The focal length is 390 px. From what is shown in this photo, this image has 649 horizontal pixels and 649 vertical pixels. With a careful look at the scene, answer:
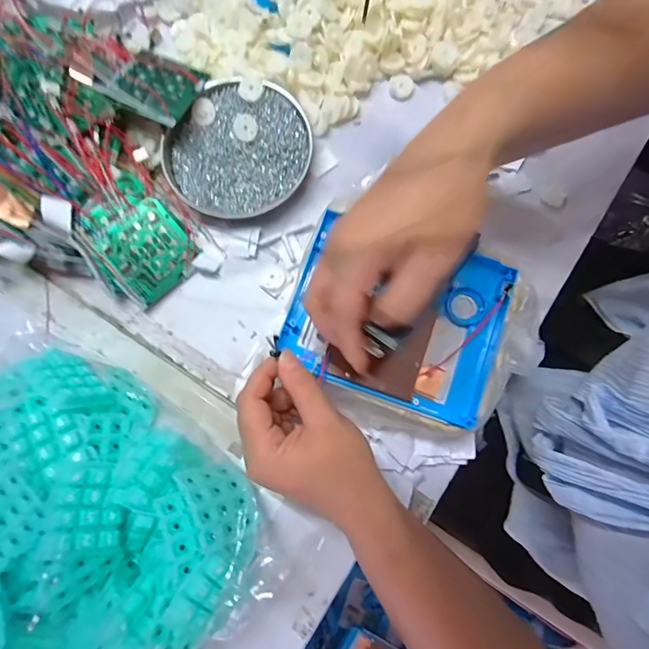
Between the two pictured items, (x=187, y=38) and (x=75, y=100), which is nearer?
(x=75, y=100)

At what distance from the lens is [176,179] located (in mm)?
371

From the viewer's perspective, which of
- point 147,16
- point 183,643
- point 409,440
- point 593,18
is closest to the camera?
point 593,18

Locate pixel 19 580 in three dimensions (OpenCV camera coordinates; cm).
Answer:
(-21.0, 17.6, 26.7)

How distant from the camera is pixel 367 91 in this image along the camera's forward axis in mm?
388

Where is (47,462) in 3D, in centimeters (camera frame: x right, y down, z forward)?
(-19.5, 9.7, 27.4)

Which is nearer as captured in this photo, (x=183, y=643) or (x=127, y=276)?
(x=183, y=643)

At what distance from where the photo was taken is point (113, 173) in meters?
0.343

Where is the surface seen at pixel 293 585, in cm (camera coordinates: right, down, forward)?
(-2.4, 20.2, 30.1)

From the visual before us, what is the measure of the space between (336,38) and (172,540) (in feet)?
1.452

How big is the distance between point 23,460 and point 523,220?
1.466ft

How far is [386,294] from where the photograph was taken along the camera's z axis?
0.212 metres

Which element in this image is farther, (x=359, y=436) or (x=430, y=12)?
(x=430, y=12)

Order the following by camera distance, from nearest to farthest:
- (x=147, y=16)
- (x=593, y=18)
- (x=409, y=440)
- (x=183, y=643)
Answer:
(x=593, y=18)
(x=183, y=643)
(x=409, y=440)
(x=147, y=16)

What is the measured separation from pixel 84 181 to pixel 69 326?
0.126m

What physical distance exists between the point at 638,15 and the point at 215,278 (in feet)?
1.075

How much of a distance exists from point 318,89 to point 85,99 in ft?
0.681

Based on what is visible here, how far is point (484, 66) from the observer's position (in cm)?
37.4

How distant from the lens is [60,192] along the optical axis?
32.8cm

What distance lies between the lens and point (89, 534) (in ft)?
0.854

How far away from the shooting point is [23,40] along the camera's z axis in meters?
0.337

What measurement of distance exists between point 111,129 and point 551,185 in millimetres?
394

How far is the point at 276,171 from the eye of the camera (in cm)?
37.3
